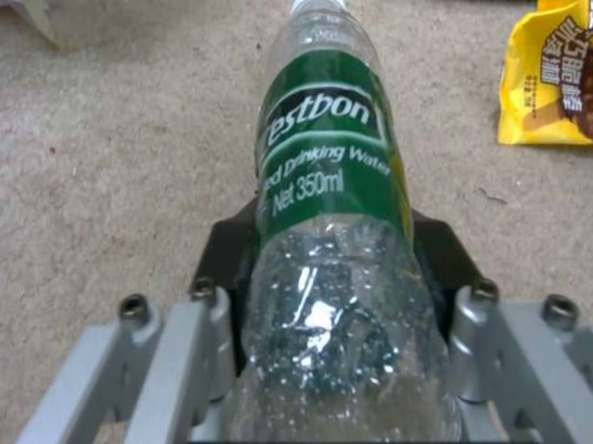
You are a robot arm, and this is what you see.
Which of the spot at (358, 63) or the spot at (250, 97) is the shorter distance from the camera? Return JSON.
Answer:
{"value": "spot at (358, 63)"}
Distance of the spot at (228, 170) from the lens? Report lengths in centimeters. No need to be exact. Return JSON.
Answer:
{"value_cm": 16}
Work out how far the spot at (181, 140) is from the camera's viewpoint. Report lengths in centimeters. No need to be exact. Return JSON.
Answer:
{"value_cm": 17}
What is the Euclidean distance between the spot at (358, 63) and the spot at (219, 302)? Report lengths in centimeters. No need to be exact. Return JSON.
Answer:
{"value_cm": 8}
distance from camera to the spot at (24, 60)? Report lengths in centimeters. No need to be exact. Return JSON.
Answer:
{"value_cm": 18}
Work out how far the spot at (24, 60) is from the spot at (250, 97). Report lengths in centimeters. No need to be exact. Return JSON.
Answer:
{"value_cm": 12}
